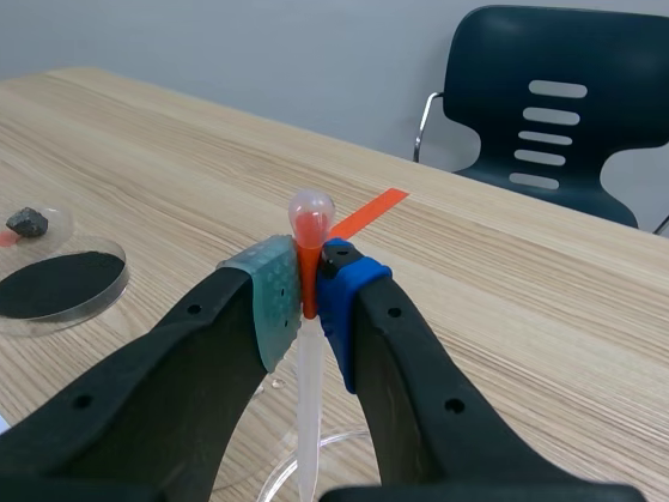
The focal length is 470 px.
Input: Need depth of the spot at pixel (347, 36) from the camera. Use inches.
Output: 39.8 in.
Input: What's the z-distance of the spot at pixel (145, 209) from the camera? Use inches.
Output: 16.0 in.
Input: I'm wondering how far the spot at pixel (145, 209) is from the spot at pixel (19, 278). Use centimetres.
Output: 11.2 cm.
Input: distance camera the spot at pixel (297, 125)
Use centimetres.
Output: 112.9 cm.
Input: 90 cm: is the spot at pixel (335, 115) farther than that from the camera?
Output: Yes.
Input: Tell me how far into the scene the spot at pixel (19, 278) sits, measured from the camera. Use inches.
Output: 12.7 in.
